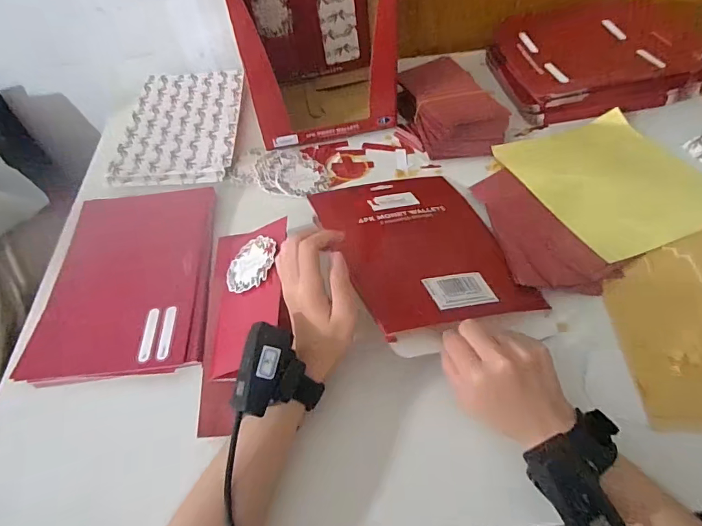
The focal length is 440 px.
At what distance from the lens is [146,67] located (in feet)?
2.56

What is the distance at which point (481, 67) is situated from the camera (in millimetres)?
767

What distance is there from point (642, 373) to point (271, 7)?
26.77 inches

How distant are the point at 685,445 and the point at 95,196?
0.73m

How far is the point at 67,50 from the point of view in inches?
30.31

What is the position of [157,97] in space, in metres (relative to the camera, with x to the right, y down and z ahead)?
(-0.327, -0.280, 0.729)

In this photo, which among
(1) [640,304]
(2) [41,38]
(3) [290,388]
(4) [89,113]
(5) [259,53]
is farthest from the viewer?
(4) [89,113]

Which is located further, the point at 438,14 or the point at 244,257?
the point at 438,14

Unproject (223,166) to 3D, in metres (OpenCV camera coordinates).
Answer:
(-0.182, -0.137, 0.615)

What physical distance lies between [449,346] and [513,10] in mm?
660

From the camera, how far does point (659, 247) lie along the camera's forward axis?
1.655 feet

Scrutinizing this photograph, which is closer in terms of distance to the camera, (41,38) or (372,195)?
(372,195)

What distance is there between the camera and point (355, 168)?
62.1 centimetres

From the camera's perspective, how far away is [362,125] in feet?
2.12

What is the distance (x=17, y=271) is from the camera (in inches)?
27.96

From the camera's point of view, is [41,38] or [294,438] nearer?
[294,438]

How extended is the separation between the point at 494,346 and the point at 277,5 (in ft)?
1.98

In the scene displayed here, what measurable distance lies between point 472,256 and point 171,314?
0.34 metres

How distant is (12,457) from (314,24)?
2.283 feet

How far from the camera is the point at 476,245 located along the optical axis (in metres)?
0.49

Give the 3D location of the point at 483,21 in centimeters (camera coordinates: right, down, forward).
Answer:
(23.0, -41.9, 76.8)

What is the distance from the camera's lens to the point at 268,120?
0.61m

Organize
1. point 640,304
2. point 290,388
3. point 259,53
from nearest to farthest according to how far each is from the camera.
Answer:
1. point 290,388
2. point 640,304
3. point 259,53
